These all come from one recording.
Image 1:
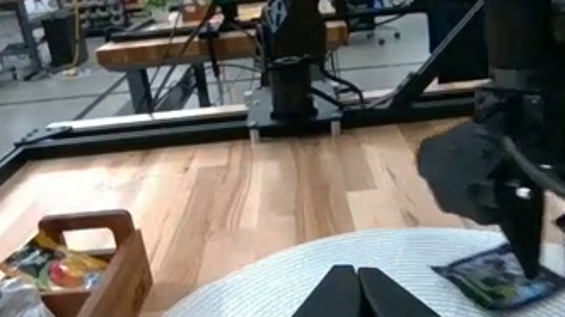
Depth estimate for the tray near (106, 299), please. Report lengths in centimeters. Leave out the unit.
34.0
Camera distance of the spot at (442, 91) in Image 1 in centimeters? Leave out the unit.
78.6
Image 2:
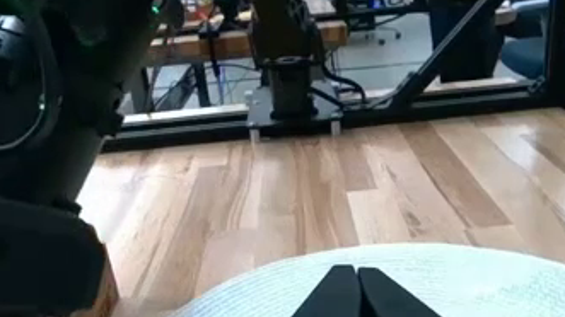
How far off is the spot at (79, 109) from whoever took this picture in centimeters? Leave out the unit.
23.1
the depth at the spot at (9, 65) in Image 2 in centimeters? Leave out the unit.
22.0
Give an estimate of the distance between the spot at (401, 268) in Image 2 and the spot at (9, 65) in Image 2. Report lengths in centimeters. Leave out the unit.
29.6
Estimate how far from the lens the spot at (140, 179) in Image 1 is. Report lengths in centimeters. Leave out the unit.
66.3
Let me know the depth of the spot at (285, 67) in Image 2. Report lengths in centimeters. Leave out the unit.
74.1
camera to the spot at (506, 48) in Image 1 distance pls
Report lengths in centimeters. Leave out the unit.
29.0
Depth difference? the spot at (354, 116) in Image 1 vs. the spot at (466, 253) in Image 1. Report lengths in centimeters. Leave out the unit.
33.1
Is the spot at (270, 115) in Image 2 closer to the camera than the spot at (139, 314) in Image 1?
No
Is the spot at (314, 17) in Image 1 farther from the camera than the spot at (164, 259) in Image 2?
Yes
